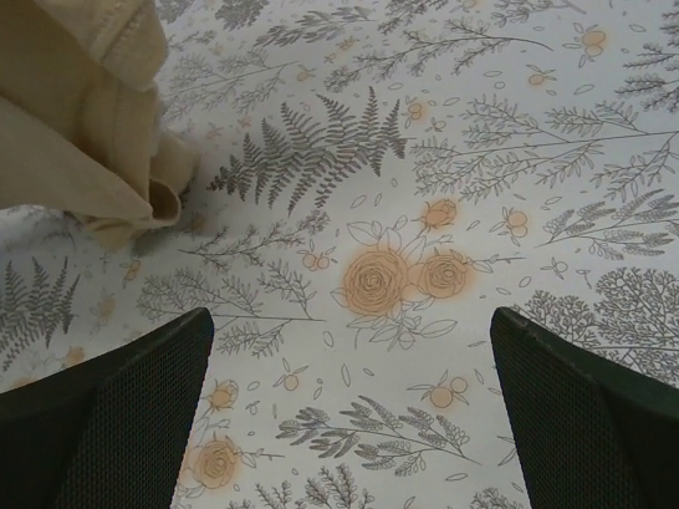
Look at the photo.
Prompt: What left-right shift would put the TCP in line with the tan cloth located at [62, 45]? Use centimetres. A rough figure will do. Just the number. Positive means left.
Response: 15

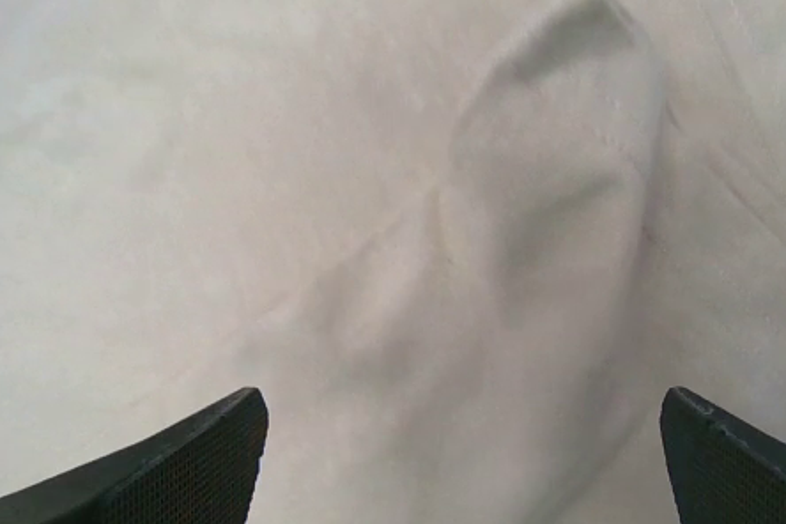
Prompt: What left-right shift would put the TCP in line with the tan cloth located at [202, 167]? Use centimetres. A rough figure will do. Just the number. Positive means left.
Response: 8

